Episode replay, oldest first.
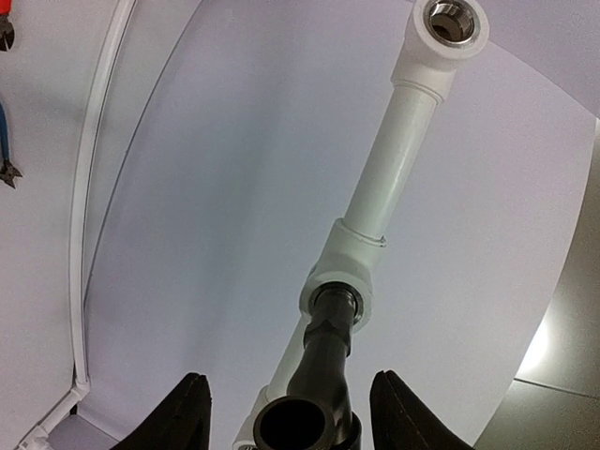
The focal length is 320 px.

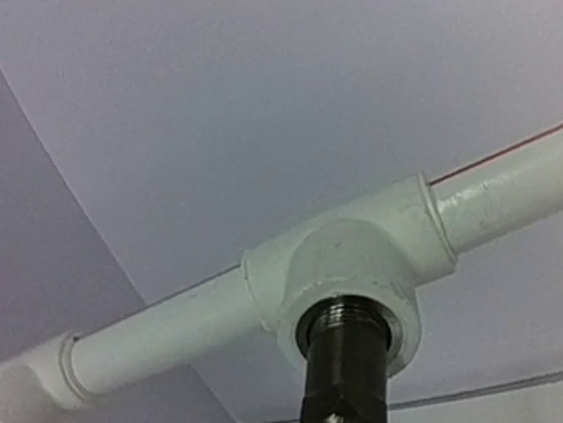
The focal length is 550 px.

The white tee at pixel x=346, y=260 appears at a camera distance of 14.2 cm.
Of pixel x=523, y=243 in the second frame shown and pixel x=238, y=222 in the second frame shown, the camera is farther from pixel x=238, y=222 in the second frame shown.
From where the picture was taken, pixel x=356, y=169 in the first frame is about 53.4 cm away.
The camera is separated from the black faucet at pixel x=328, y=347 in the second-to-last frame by 11.2 cm.
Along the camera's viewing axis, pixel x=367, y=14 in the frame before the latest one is 52.2 cm out.
